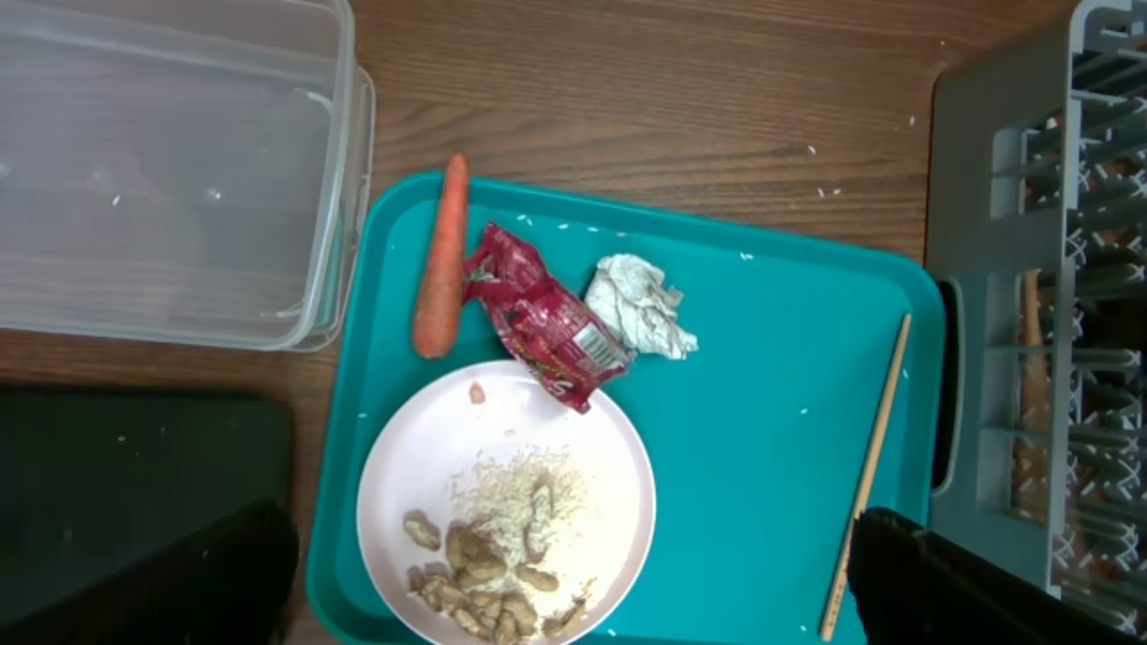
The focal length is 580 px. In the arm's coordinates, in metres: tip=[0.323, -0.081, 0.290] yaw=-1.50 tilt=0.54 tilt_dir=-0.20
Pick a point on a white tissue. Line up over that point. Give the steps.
White tissue: pixel (631, 303)
Spot straight below the gripper: (501, 403)
Gap right in the image ≈ 0.078 m
Gap up in the image ≈ 0.064 m
Image right, in the arm's axes = (cos(yaw), sin(yaw)) = (cos(-1.50), sin(-1.50)) = (0.071, -0.997)
Image up, in the arm's axes = (-sin(yaw), cos(yaw)) = (0.997, 0.071)
Move = gap right × image right + gap up × image up = 0.078 × (0.071, -0.997) + 0.064 × (0.997, 0.071) = (0.069, -0.073) m
Goal = tip + move = (0.323, -0.081) + (0.069, -0.073) = (0.392, -0.154) m
Length of the move = √(0.069² + (-0.073)²) = 0.100 m
Already lined up (within 0.02 m)? 0.100 ≥ 0.02, so no
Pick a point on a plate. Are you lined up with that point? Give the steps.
Plate: pixel (448, 432)
Spot straight below the gripper: (501, 403)
Gap right in the image ≈ -0.033 m
Gap up in the image ≈ -0.020 m
Image right, in the arm's axes = (cos(yaw), sin(yaw)) = (cos(-1.50), sin(-1.50)) = (0.071, -0.997)
Image up, in the arm's axes = (-sin(yaw), cos(yaw)) = (0.997, 0.071)
Move = gap right × image right + gap up × image up = -0.033 × (0.071, -0.997) + (-0.020) × (0.997, 0.071) = (-0.022, 0.031) m
Goal = tip + move = (0.323, -0.081) + (-0.022, 0.031) = (0.301, -0.050) m
Length of the move = √((-0.022)² + 0.031²) = 0.038 m
Lined up (within 0.02 m)? 0.038 ≥ 0.02, so no
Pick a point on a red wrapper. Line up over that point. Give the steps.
Red wrapper: pixel (556, 337)
Spot straight below the gripper: (501, 403)
Gap right in the image ≈ 0.033 m
Gap up in the image ≈ 0.043 m
Image right, in the arm's axes = (cos(yaw), sin(yaw)) = (cos(-1.50), sin(-1.50)) = (0.071, -0.997)
Image up, in the arm's axes = (-sin(yaw), cos(yaw)) = (0.997, 0.071)
Move = gap right × image right + gap up × image up = 0.033 × (0.071, -0.997) + 0.043 × (0.997, 0.071) = (0.045, -0.030) m
Goal = tip + move = (0.323, -0.081) + (0.045, -0.030) = (0.368, -0.111) m
Length of the move = √(0.045² + (-0.030)²) = 0.054 m
Already lined up (within 0.02 m)? 0.054 ≥ 0.02, so no
